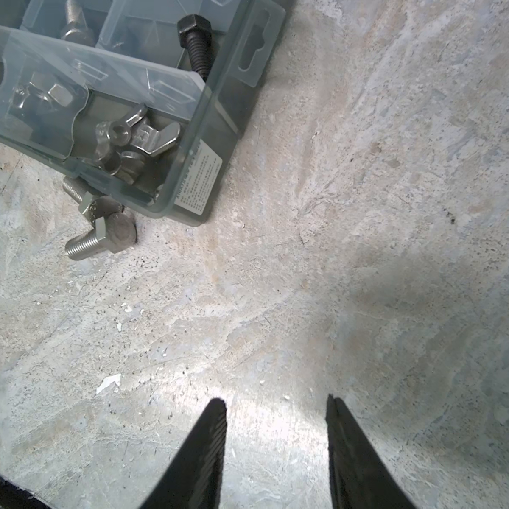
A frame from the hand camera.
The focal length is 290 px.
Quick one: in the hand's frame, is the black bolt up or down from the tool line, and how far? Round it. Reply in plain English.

Go 0.13m up.

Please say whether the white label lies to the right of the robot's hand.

no

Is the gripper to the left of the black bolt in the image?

no

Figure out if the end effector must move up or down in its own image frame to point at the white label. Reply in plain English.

The gripper should go up.

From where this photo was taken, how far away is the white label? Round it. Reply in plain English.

0.16m from the camera.

